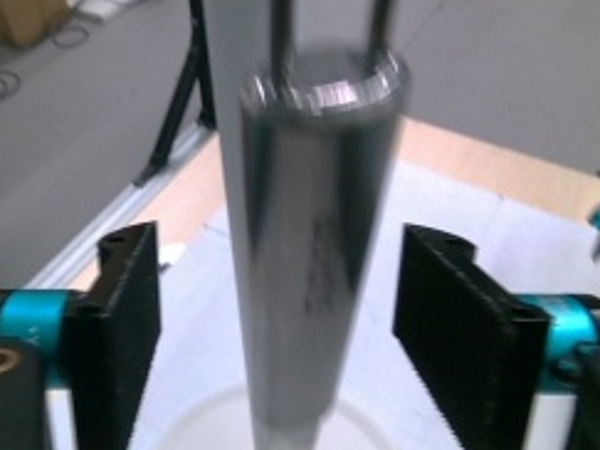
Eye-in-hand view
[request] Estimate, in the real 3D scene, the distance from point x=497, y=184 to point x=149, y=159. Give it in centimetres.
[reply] 112.5
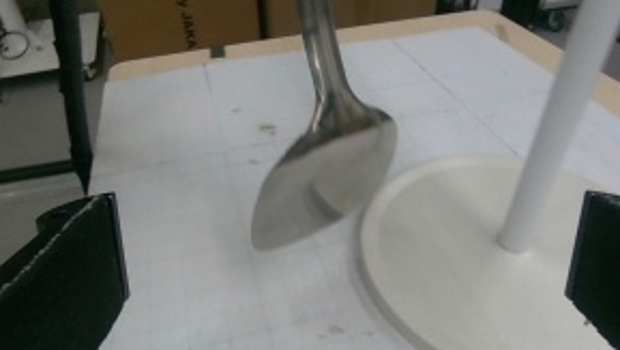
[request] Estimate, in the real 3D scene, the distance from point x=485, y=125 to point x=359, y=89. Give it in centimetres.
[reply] 14.3
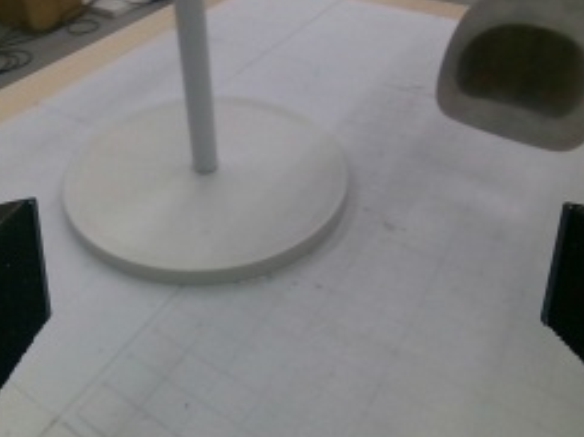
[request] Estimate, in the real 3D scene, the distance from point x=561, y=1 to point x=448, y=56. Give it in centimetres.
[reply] 6.0
